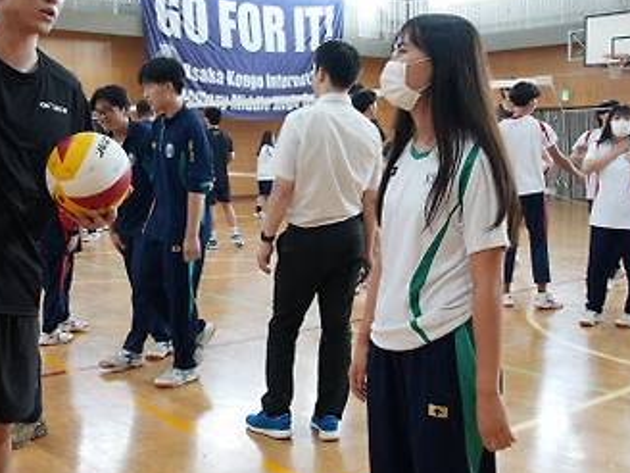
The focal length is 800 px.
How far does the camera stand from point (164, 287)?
5065 millimetres

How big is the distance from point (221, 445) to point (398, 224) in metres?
2.22

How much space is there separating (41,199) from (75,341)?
393cm

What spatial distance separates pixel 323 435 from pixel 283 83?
636 inches

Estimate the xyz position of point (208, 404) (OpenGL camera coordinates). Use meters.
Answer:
(-0.61, -0.94, -4.55)

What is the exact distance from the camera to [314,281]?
390 centimetres

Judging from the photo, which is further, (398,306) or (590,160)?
(590,160)

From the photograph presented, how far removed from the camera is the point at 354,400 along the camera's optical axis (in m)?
4.71

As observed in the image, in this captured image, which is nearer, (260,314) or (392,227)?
(392,227)

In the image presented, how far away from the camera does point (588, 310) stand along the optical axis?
6815mm

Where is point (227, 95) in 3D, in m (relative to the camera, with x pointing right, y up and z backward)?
(-2.04, 3.29, -18.39)

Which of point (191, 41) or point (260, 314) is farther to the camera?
point (191, 41)

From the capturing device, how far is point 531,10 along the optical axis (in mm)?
20416

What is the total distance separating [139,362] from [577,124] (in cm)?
1720

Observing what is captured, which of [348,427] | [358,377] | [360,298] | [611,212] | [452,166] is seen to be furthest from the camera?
[360,298]

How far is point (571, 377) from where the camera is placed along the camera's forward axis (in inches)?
206

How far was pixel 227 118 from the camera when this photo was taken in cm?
1931

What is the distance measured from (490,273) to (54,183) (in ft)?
3.95

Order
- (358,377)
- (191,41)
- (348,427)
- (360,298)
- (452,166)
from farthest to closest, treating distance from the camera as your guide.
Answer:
(191,41) > (360,298) > (348,427) > (358,377) > (452,166)

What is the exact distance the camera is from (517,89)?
22.8ft

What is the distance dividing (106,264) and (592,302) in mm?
5674

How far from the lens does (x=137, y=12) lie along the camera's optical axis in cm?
1724

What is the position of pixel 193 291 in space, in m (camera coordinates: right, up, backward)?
(-0.72, -0.32, -4.69)
